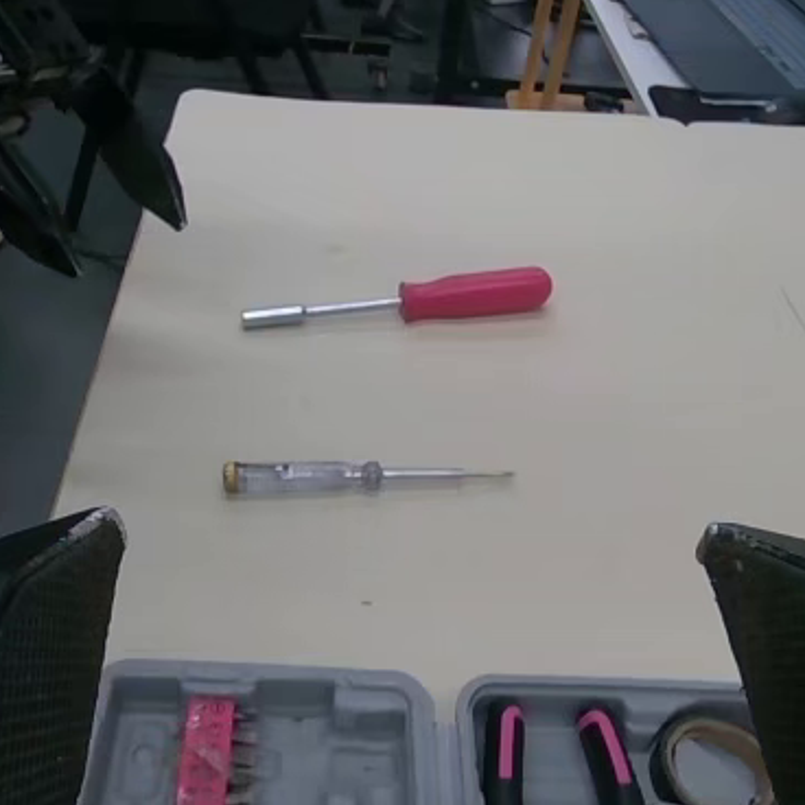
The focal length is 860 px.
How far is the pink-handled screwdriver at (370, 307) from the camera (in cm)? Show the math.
Actual size ≈ 17.0 cm
Edges: (243, 322), (549, 287)
Size in the image = √((549 − 243)² + (322 − 287)²) = 308 px
Distance from the camera = focal length × actual size ÷ size in the image = 860 × 17.0 ÷ 308 = 47.5 cm
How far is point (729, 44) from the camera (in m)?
0.993
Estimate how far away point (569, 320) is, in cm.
47.8
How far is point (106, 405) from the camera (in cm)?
41.9
